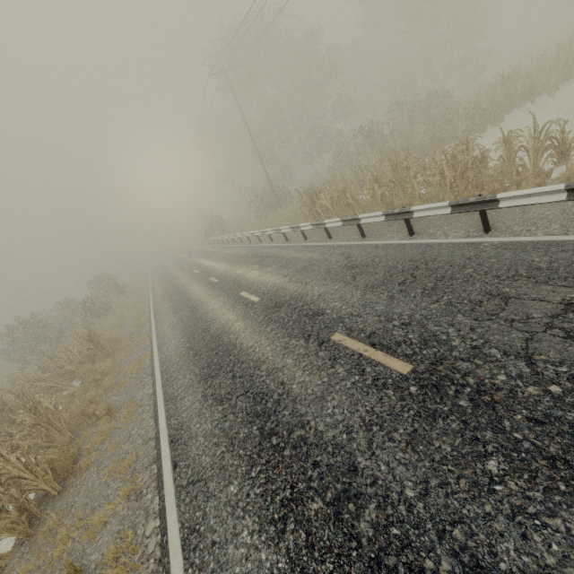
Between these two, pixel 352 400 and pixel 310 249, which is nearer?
pixel 352 400

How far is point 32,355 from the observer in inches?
924

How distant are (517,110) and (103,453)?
23.4 metres

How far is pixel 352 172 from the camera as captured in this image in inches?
622

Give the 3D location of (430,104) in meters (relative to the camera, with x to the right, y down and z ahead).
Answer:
(11.28, -14.39, 22.62)

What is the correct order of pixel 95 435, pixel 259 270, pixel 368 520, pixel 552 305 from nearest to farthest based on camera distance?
1. pixel 368 520
2. pixel 552 305
3. pixel 95 435
4. pixel 259 270

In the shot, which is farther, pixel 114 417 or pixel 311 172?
pixel 311 172

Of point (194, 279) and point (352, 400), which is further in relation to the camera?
point (194, 279)

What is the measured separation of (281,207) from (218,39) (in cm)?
1728

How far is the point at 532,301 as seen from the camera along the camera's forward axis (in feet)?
12.7

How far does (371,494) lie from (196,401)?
420 centimetres

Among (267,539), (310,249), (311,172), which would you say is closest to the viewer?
(267,539)

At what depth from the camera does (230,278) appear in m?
13.4

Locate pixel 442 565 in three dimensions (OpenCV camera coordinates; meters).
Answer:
(1.20, 2.14, 2.21)

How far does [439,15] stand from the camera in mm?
28062

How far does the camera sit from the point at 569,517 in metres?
2.09

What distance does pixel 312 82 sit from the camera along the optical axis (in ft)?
91.3

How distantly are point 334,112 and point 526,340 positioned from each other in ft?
111

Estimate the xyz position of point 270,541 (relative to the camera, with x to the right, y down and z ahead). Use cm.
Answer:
(-17, 267, 301)

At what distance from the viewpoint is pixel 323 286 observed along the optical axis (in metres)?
7.58

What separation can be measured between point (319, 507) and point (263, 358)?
10.6ft

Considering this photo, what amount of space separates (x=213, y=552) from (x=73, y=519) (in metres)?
3.79
